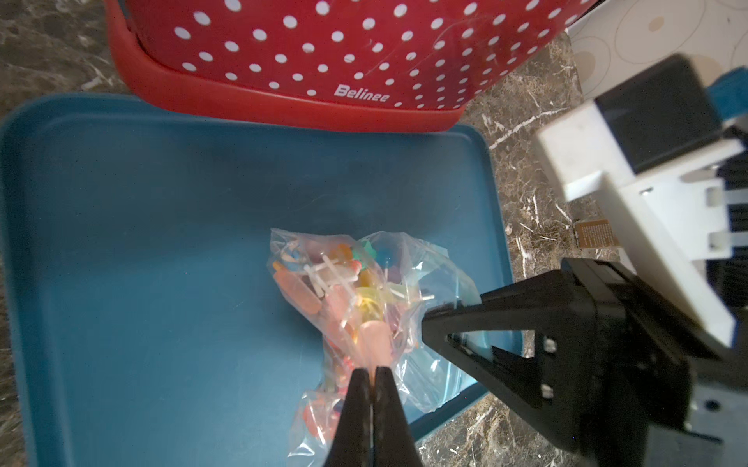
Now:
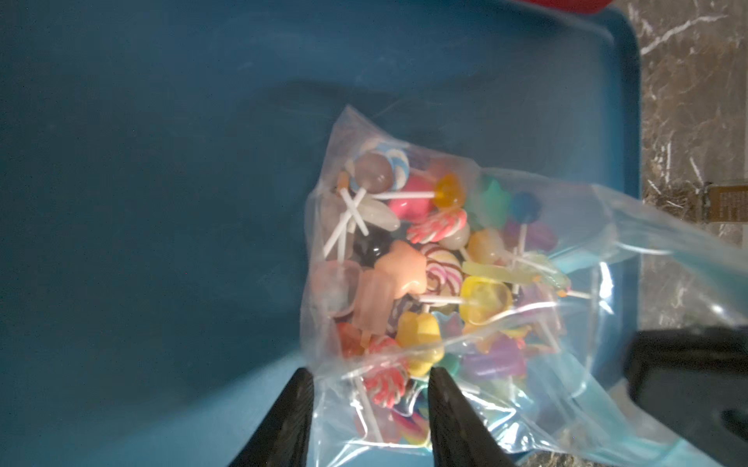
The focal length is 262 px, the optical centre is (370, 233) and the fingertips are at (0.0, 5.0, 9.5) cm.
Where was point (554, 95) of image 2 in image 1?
[430, 178]
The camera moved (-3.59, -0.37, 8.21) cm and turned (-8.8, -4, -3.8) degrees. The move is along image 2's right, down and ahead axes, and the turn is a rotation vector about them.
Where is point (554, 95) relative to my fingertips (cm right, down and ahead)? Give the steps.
Match in image 1: (430, 178)
Lens distortion: small
With the camera's turn undone = (430, 178) rotated by (8.8, 4, 3.8) degrees = (458, 138)
Disparity in x = 458 - 554 = -96 px
Pixels from centre = 458 - 370 = 88 px
Depth = (focal length * move right - pixels from centre * move ahead) / disparity = (262 * (-3.59) - 88 * 8.21) / (-96) = (-940.58 - 722.48) / (-96) = -1663.06 / (-96) = 17.3 cm
Right of the camera: about 12.2 cm
Down from the camera: about -8.6 cm
Offset = (right, down, depth) - fingertips = (12.2, -8.6, 17.3) - (0.0, 5.0, 9.5) = (12.2, -13.6, 7.8) cm
Would the fingertips close on that exact spot? no
